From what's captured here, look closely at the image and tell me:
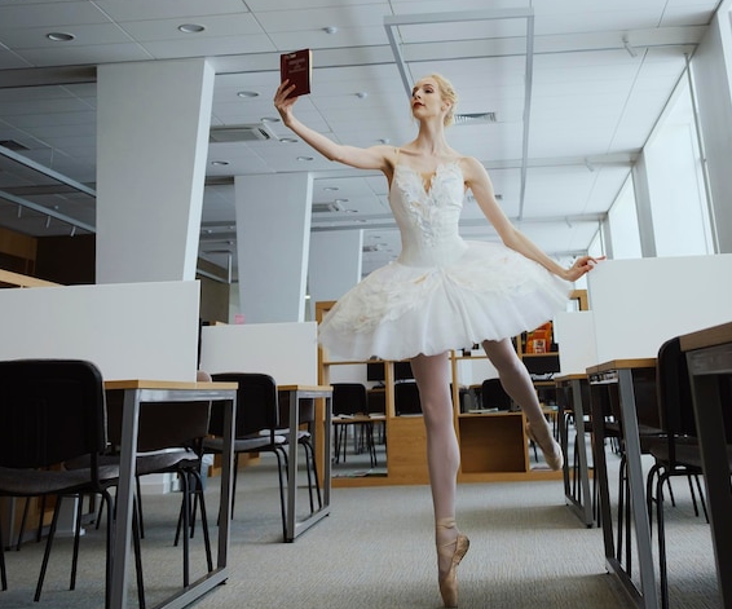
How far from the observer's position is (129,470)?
1.86 meters

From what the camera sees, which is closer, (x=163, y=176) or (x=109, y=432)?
(x=109, y=432)

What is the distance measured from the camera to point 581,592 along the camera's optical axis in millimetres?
2291

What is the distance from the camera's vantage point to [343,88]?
713 centimetres

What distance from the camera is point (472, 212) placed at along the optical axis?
11934mm

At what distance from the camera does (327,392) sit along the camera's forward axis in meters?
4.21

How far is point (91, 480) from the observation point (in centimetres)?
204

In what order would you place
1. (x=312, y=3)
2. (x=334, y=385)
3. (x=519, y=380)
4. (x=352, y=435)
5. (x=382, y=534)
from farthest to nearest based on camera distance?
(x=352, y=435)
(x=334, y=385)
(x=312, y=3)
(x=382, y=534)
(x=519, y=380)

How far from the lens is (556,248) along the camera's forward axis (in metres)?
15.3

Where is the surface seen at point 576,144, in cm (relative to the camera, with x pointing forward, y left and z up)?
(894, -266, 203)

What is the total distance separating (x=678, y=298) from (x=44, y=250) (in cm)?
1164

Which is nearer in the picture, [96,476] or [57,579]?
[96,476]

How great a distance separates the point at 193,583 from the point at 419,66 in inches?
213

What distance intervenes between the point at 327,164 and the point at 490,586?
7418 mm

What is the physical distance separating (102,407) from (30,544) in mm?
2003

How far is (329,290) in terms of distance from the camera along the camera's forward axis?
12836 mm

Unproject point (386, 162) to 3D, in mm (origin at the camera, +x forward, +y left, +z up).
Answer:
(2341, -66, 469)

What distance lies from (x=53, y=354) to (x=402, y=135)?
612cm

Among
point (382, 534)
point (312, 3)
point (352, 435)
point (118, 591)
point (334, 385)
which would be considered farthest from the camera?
point (352, 435)

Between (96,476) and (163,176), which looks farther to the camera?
(163,176)

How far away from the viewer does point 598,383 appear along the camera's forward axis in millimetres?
2276

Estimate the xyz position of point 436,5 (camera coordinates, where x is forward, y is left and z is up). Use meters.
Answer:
(5.65, -0.56, 2.39)

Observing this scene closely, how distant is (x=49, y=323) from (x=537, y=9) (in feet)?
15.0
